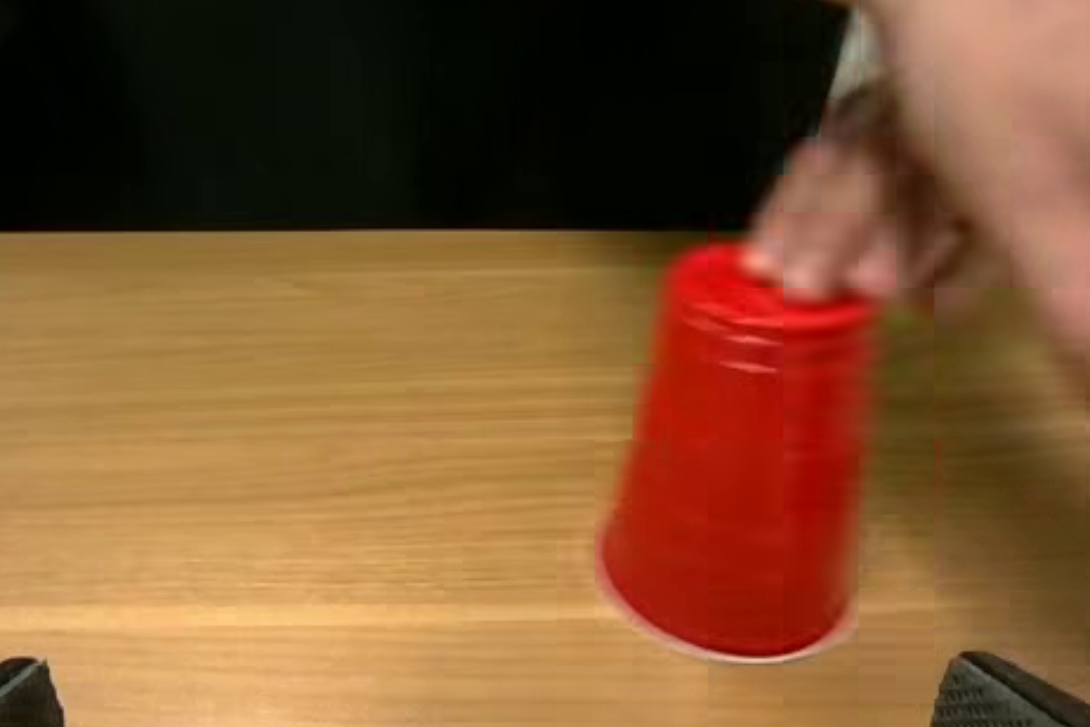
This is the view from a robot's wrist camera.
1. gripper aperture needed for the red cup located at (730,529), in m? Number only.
0.070
